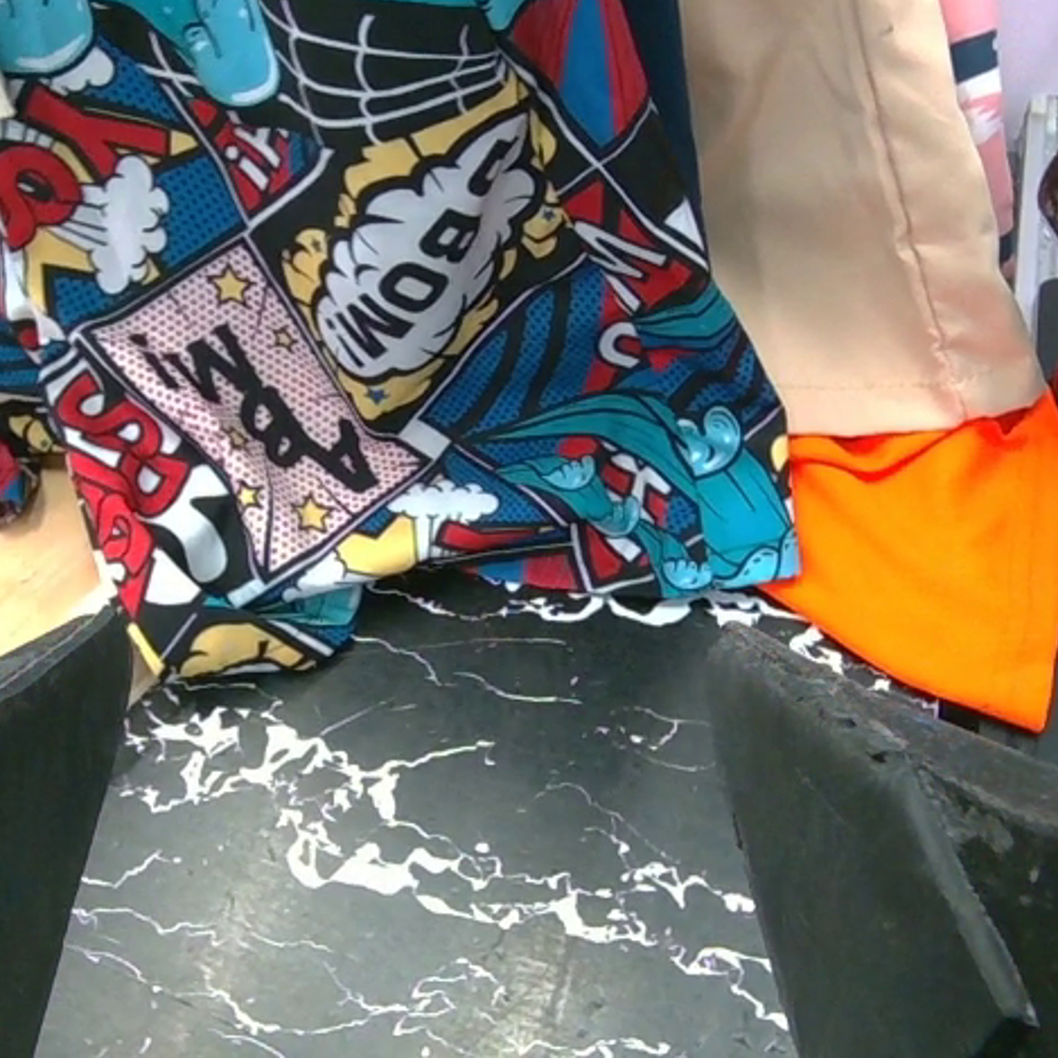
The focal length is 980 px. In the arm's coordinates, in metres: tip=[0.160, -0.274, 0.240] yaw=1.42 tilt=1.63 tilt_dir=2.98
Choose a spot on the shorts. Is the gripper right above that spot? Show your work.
Shorts: at (292, 269)
Going straight down, the gripper lands: below the image
Offset right in the image ≈ -0.069 m
Offset up in the image ≈ 0.264 m
Image right, in the arm's axes = (cos(yaw), sin(yaw)) = (cos(1.42), sin(1.42)) = (0.150, 0.989)
Image up, in the arm's axes = (-sin(yaw), cos(yaw)) = (-0.989, 0.150)
Move = offset right · image right + offset up · image up = -0.069 · (0.150, 0.989) + 0.264 · (-0.989, 0.150) = (-0.271, -0.029) m
Target = tip + move = (0.160, -0.274) + (-0.271, -0.029) = (-0.111, -0.303) m
Length of the move = √((-0.271)² + (-0.029)²) = 0.273 m
Lined up (within 0.02 m)? 0.273 ≥ 0.02, so no
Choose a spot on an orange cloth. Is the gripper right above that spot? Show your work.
Orange cloth: at (930, 589)
Going straight down, the gripper lands: below the image
Offset right in the image ≈ 0.173 m
Offset up in the image ≈ 0.161 m
Image right, in the arm's axes = (cos(yaw), sin(yaw)) = (cos(1.42), sin(1.42)) = (0.150, 0.989)
Image up, in the arm's axes = (-sin(yaw), cos(yaw)) = (-0.989, 0.150)
Move = offset right · image right + offset up · image up = 0.173 · (0.150, 0.989) + 0.161 · (-0.989, 0.150) = (-0.133, 0.195) m
Target = tip + move = (0.160, -0.274) + (-0.133, 0.195) = (0.027, -0.079) m
Length of the move = √((-0.133)² + 0.195²) = 0.236 m
Lined up (within 0.02 m)? 0.236 ≥ 0.02, so no
